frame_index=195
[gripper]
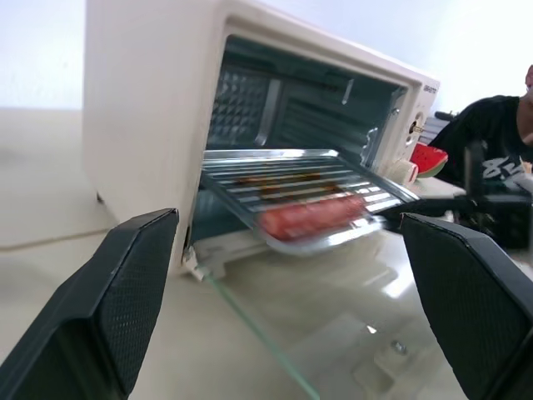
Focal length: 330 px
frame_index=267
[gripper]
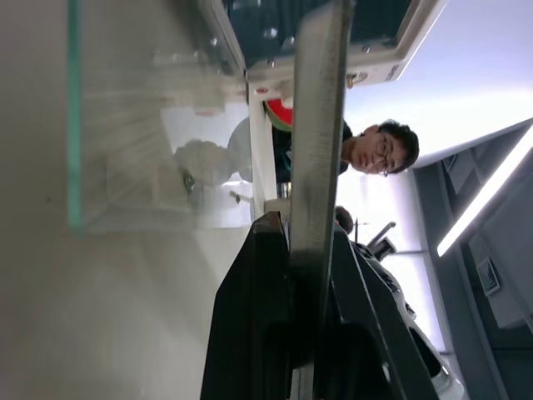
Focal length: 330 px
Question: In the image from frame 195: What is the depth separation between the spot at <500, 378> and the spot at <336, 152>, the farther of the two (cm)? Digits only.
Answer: 35.3

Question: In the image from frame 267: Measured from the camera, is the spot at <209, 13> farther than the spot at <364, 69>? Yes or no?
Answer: No.

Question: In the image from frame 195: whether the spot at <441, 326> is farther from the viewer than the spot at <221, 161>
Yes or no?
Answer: No.

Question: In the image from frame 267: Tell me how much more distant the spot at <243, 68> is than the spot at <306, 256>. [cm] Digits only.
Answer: 31.9

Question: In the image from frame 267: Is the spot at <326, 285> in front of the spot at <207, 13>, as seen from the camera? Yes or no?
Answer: Yes.

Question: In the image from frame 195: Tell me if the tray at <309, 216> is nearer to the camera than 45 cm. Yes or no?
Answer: Yes.

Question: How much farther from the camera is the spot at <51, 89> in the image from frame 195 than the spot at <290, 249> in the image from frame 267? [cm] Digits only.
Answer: 48.8

